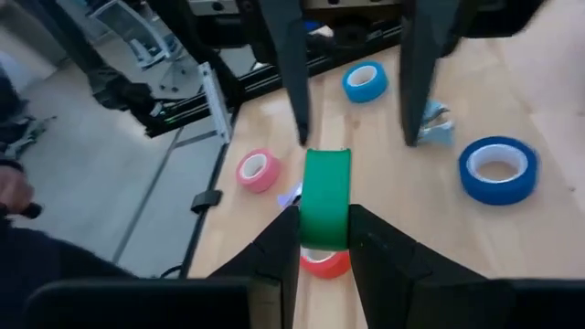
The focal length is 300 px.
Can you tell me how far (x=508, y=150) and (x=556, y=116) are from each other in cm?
7.3

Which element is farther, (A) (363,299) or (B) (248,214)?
(B) (248,214)

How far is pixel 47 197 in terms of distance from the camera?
319.7 centimetres

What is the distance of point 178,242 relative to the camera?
1.715 meters

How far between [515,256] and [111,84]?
2.303 ft

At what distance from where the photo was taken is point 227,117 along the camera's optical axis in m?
0.560

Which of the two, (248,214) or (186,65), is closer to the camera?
(248,214)

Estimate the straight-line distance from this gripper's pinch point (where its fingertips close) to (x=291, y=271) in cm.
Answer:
4.0

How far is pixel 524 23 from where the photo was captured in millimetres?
152

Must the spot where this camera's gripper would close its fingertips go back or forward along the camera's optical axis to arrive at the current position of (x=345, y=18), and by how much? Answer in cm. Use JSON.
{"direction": "forward", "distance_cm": 5.1}

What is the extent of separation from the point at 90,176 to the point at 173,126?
2.889 meters

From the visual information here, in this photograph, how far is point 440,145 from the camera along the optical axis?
12.83 inches

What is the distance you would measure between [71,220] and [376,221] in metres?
3.204

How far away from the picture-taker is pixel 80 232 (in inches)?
93.14

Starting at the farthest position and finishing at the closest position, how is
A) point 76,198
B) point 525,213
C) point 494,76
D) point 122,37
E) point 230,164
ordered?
1. point 122,37
2. point 76,198
3. point 230,164
4. point 494,76
5. point 525,213

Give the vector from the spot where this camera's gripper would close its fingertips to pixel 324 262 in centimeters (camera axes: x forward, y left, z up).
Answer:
(17.5, -1.9, -7.3)

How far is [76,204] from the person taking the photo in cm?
273.6

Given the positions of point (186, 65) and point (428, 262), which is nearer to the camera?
point (428, 262)

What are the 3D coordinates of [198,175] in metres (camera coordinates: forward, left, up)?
(2.046, 0.654, -0.057)

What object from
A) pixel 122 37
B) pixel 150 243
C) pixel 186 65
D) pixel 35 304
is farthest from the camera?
pixel 186 65

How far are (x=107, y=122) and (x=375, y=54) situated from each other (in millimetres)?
4088

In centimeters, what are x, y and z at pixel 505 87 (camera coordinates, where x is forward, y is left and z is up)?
(33.0, -23.8, 8.9)

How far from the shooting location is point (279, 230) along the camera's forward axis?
8.2 cm

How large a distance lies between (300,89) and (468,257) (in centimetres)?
22.4

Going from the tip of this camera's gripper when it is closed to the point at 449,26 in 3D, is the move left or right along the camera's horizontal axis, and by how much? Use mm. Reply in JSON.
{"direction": "right", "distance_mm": 51}

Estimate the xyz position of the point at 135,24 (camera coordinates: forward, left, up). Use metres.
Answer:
(2.982, 1.601, 1.445)

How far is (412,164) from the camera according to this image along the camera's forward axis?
0.330 metres
